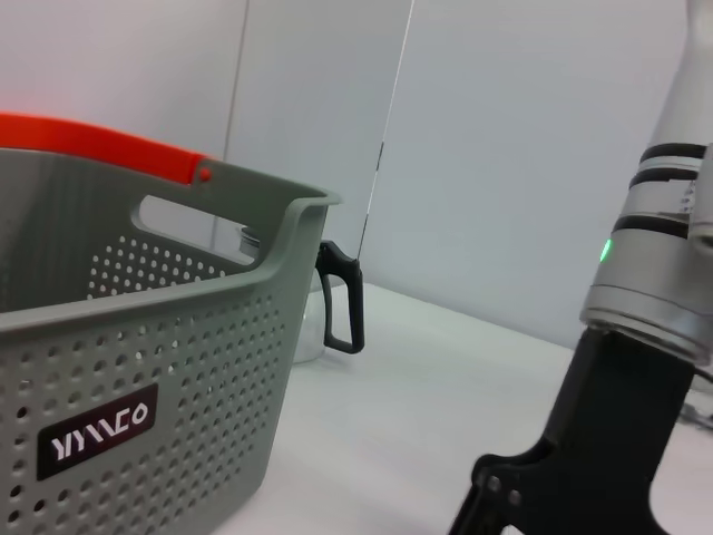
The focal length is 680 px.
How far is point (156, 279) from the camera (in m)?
0.491
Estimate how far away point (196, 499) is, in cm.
34.6
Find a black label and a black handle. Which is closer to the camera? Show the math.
Black label: at (90, 434), depth: about 26.5 cm
Black handle: at (332, 262), depth: about 63.9 cm
Compare the depths: 26.5 < 63.9
Answer: black label
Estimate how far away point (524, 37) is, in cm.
90.3
